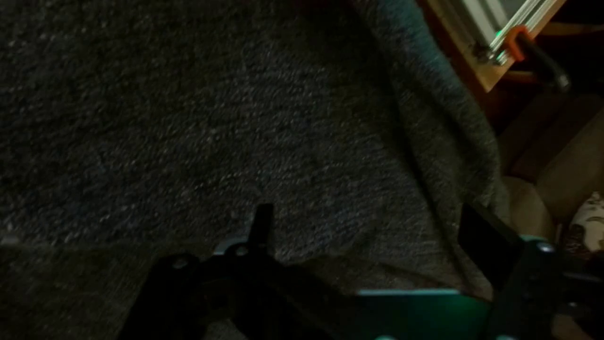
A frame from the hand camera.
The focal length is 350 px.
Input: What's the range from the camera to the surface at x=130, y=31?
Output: 7.4 inches
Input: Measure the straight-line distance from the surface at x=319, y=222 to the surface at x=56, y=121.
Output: 6.9 inches
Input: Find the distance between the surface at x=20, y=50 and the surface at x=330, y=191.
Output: 7.7 inches
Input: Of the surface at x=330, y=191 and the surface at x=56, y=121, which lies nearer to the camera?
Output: the surface at x=56, y=121
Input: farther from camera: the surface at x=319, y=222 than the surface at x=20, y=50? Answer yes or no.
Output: yes
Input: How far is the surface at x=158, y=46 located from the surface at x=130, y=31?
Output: 0.6 inches
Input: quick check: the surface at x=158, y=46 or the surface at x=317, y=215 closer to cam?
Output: the surface at x=158, y=46
